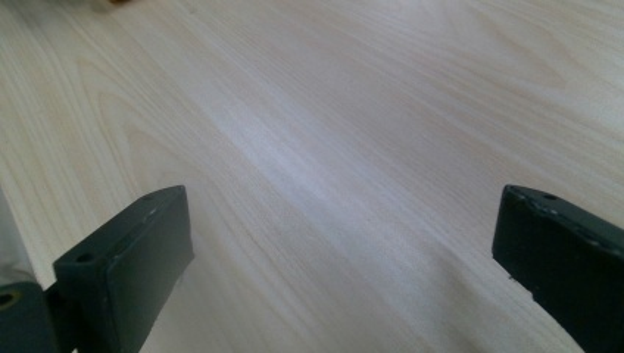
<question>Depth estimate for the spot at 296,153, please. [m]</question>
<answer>It's roughly 0.156 metres from the lens.</answer>
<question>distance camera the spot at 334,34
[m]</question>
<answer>About 0.187 metres from the camera.</answer>
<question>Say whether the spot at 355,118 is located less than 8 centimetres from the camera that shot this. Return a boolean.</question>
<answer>false</answer>
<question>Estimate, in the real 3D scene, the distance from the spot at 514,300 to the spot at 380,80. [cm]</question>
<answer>~11.6 centimetres</answer>
